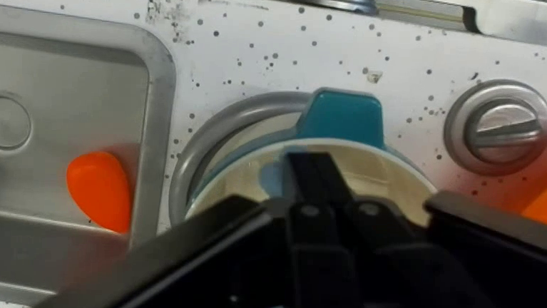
Between the spot at pixel (x=431, y=83) and the spot at pixel (x=53, y=304), the object deeper in the scene is the spot at pixel (x=431, y=83).
The range offset of the spot at pixel (x=49, y=170) beyond the spot at pixel (x=448, y=292) is 0.274 m.
The distance from the camera to the spot at pixel (x=21, y=65) comes out to 0.349 m.
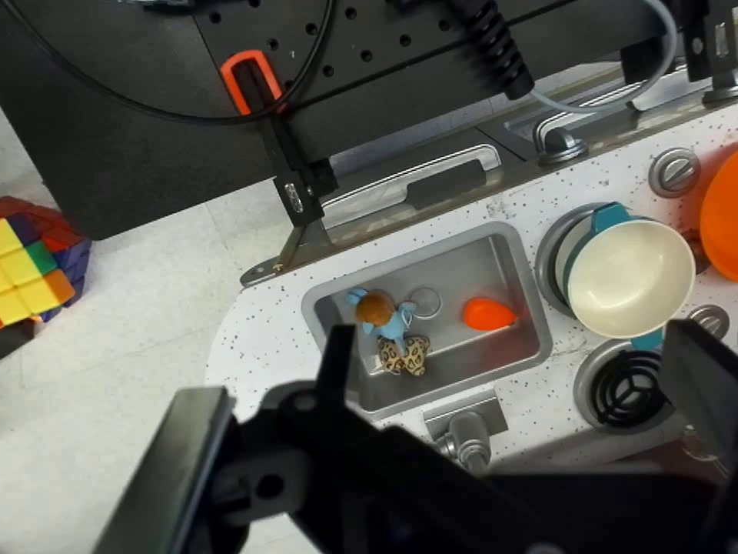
Between the spot at pixel (x=109, y=248) and the spot at pixel (x=290, y=512), the object deeper in the scene is the spot at pixel (x=109, y=248).
The distance from the camera to the spot at pixel (x=706, y=150) comes out to 0.534 m.
